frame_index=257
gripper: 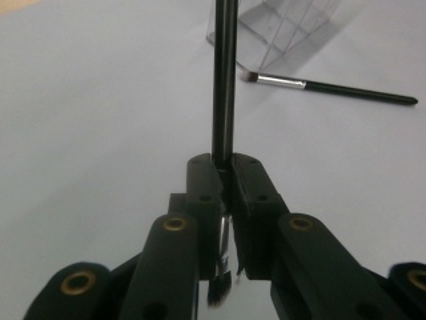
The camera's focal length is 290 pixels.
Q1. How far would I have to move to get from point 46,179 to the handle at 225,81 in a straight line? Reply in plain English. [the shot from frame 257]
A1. A straight line from point 46,179 to the handle at 225,81 would be 14.3 centimeters long.

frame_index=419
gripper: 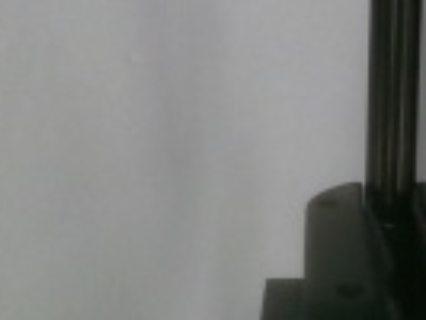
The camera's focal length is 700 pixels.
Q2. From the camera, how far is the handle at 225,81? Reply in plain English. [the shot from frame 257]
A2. In camera coordinates, the handle at 225,81 has a depth of 8.1 centimeters.

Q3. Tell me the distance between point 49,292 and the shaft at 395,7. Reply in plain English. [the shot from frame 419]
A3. In the real scene, point 49,292 and the shaft at 395,7 are separated by 10.3 centimeters, point to point.

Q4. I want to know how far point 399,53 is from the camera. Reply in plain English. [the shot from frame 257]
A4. The picture puts point 399,53 at a depth of 28.9 centimeters.

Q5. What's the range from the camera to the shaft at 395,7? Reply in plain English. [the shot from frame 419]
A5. The estimated depth of the shaft at 395,7 from the camera is 8.4 centimeters.

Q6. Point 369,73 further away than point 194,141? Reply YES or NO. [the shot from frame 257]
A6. YES

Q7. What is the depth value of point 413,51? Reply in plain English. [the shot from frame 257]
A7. Point 413,51 has a depth from the camera of 29.4 centimeters.

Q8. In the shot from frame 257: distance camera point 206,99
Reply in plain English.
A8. The picture puts point 206,99 at a depth of 22.1 centimeters.

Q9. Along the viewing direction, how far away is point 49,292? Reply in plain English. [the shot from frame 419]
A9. In camera coordinates, point 49,292 has a depth of 15.6 centimeters.

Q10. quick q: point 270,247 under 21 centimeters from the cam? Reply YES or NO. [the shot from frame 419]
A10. YES

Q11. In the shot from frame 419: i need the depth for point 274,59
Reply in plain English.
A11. Measured from the camera, point 274,59 is 15.9 centimeters away.

